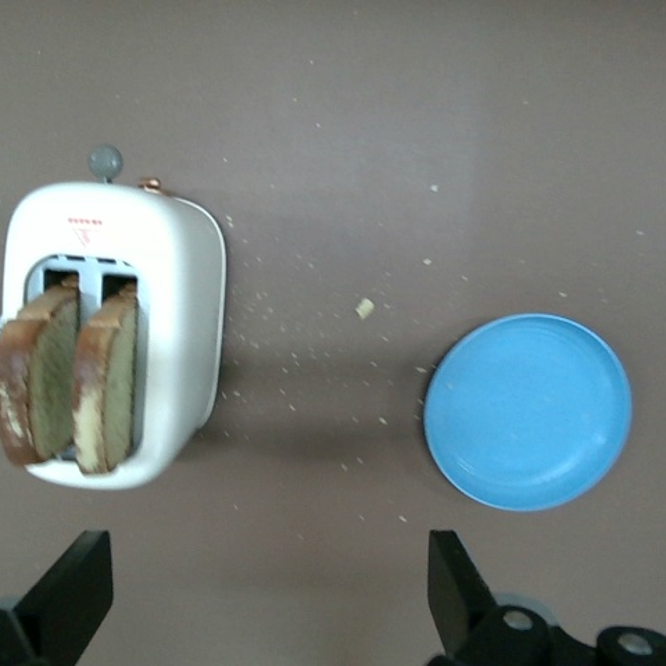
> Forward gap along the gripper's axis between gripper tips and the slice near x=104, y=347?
154 millimeters along the approach axis.
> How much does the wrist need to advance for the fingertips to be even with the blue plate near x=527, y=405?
Around 371 millimeters forward.
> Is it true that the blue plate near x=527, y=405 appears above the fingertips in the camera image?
Yes.
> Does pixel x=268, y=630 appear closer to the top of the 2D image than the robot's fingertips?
No.
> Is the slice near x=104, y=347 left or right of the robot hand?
From what I can see, left.
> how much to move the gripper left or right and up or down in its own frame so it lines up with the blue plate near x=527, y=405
Move 232 millimeters right and 37 millimeters down.
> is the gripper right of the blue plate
no
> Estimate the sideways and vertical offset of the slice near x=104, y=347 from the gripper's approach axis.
The gripper should go 108 millimeters left and 44 millimeters up.
